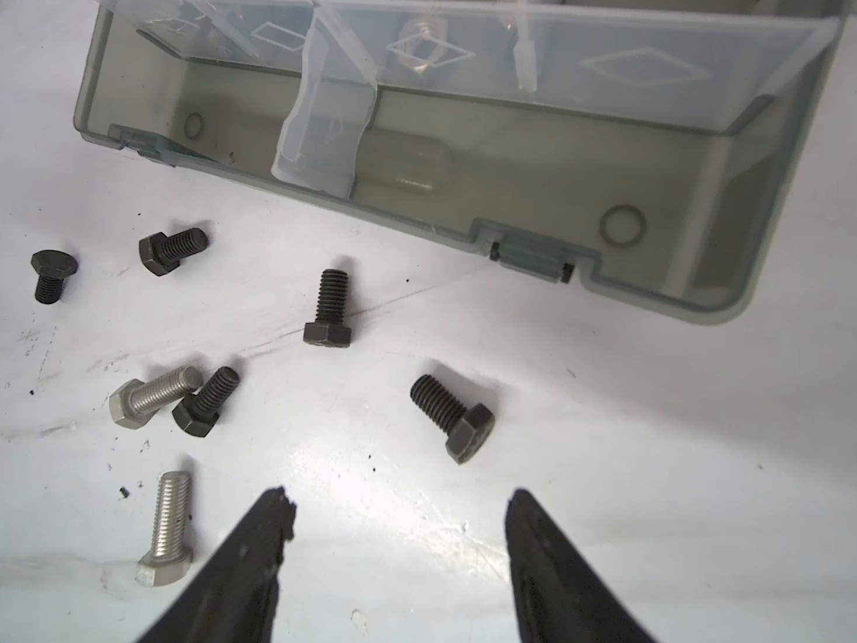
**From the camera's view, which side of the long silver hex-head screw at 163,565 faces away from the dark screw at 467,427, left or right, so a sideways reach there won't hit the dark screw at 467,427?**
left

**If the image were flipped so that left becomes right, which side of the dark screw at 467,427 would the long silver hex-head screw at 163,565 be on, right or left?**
right

